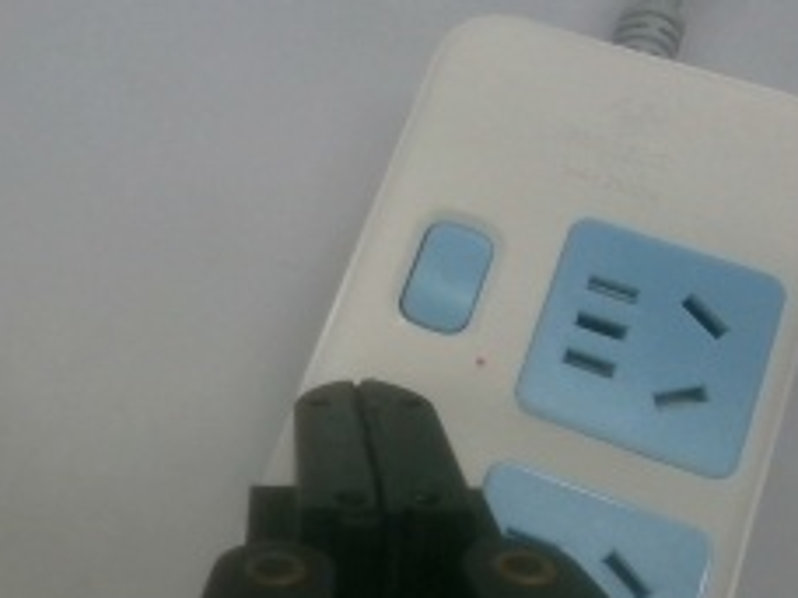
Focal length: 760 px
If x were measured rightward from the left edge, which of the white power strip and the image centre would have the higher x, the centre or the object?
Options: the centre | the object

the object

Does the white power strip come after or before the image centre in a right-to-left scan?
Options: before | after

before

